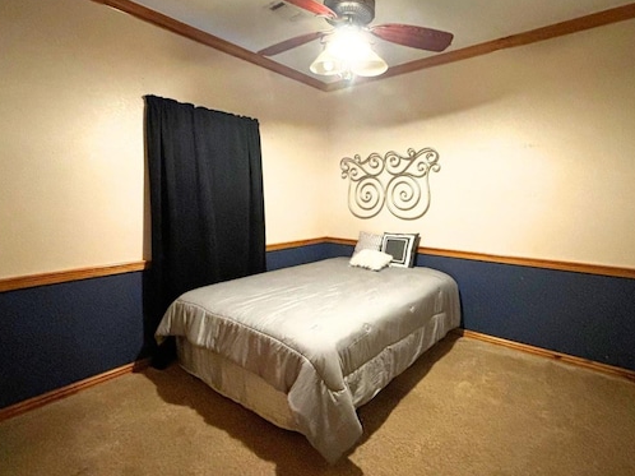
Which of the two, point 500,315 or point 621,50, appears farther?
point 500,315

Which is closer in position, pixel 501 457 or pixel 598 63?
pixel 501 457

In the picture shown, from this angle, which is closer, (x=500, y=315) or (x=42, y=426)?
(x=42, y=426)

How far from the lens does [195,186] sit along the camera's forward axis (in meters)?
2.68

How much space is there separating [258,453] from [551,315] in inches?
89.0

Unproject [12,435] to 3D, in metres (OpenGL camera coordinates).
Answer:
(-1.57, -1.03, -1.91)

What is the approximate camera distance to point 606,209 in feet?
7.04

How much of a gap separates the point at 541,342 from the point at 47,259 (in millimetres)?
3455

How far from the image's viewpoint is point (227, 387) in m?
2.09

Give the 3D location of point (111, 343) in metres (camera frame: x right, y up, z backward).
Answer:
(-1.37, -0.71, -2.41)

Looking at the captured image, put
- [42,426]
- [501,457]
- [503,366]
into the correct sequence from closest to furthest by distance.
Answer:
[501,457] → [42,426] → [503,366]

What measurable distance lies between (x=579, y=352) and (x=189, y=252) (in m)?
3.03

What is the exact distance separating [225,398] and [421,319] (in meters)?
1.38

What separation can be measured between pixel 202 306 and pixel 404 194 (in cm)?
208

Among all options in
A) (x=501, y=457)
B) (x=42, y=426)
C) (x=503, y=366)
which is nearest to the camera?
(x=501, y=457)

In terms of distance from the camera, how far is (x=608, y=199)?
6.99ft

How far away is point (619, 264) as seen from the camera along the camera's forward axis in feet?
6.96

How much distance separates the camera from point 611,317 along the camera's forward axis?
215 cm

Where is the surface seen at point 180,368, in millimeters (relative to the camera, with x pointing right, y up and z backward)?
(-981, -948, -2558)

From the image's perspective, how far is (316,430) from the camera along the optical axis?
5.08ft

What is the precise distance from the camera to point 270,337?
1.74 metres

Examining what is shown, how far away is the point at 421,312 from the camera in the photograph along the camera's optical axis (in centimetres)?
226

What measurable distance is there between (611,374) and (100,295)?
3.52 m
